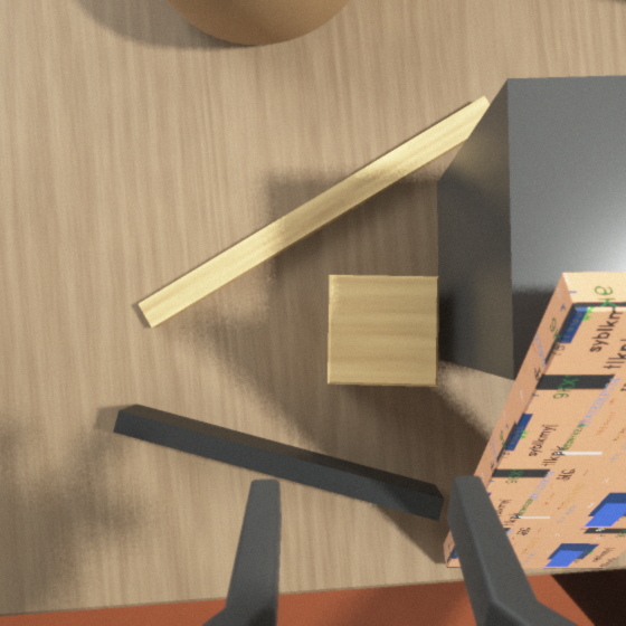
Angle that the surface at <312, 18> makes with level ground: 81°
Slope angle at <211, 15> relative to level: 84°
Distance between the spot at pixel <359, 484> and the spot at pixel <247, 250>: 11.0 cm
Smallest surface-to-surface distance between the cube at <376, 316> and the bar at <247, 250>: 2.3 cm
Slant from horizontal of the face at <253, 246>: 0°
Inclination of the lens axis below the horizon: 87°
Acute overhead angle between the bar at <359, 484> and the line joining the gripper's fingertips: 15°
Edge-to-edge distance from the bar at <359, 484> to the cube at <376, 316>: 3.5 cm
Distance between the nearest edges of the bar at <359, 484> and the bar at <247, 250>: 3.6 cm
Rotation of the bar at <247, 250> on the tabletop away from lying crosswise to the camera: 31°
